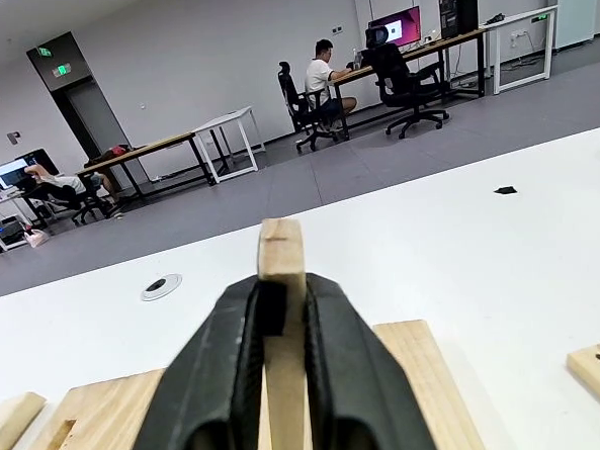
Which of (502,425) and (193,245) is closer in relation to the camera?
(502,425)

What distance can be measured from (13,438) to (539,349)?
419mm

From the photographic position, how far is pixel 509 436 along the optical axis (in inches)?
6.37

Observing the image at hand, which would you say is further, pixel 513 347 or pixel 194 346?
pixel 513 347

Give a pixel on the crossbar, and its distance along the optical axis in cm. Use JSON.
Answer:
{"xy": [280, 249], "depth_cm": 8.6}

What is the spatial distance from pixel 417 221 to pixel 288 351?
0.334 meters

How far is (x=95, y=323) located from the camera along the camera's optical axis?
1.330 ft

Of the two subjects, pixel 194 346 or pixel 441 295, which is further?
pixel 441 295

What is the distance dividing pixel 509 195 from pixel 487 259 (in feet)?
0.430

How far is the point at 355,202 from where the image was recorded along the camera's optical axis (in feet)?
1.560

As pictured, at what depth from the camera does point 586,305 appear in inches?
8.60

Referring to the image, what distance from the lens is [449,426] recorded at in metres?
0.156

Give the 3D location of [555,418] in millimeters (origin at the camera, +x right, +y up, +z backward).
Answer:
(140, -105, -161)

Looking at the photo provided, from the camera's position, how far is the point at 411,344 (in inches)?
8.10

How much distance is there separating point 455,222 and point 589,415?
0.228m

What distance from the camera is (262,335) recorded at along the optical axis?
3.24 inches

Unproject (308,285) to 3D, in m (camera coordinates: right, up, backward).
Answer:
(0.002, -0.017, -0.083)

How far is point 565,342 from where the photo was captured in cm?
19.8
